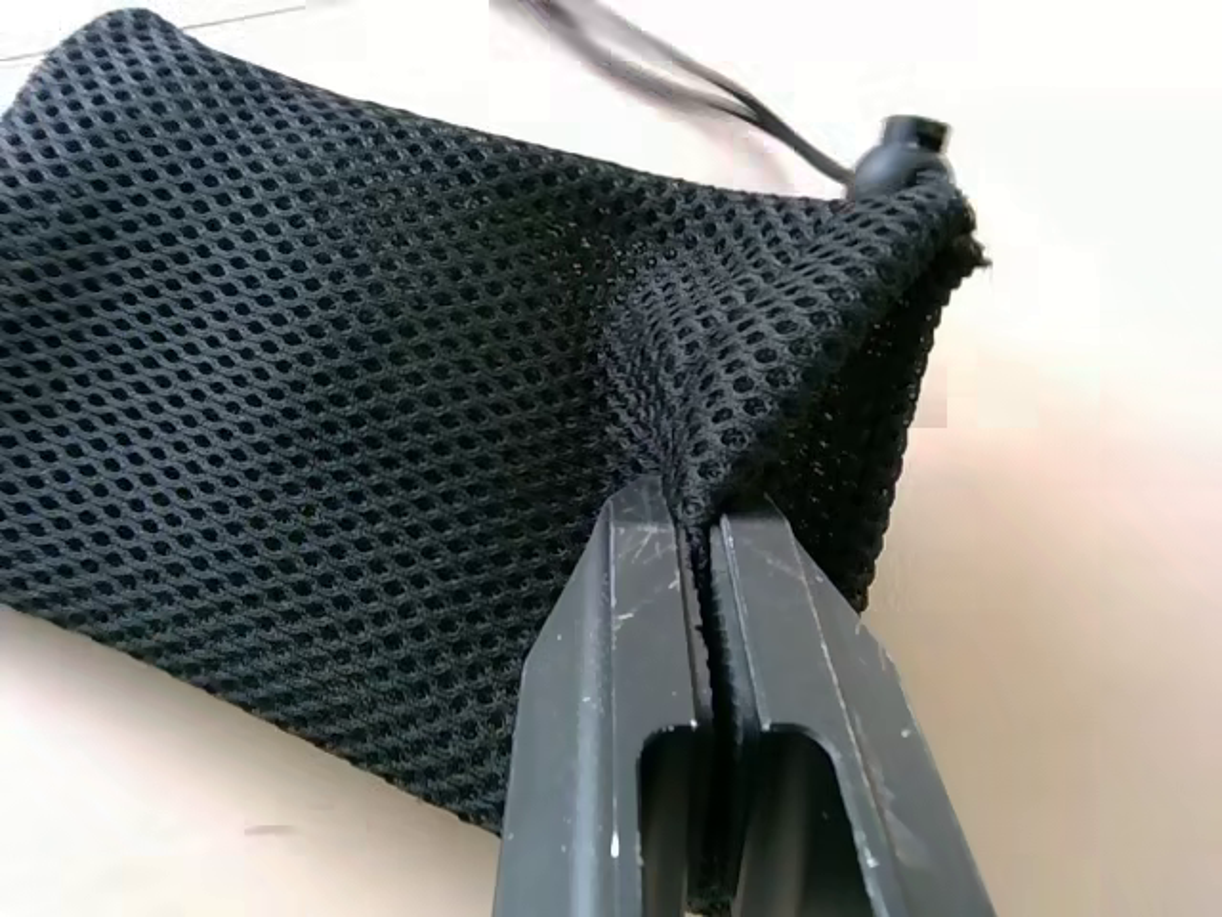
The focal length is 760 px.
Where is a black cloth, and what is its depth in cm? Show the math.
Location: (340, 354)
Edge pixels: (369, 769), (500, 139)
Apparent span = √((500 - 369)² + (769 - 139)²) = 643 px
True span ≈ 8.9 cm
Distance from the camera = focal length × true span / apparent span = 760 × 8.9 / 643 = 10.5 cm
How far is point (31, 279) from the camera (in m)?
0.113
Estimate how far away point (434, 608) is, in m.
0.096
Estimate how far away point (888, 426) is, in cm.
9.4
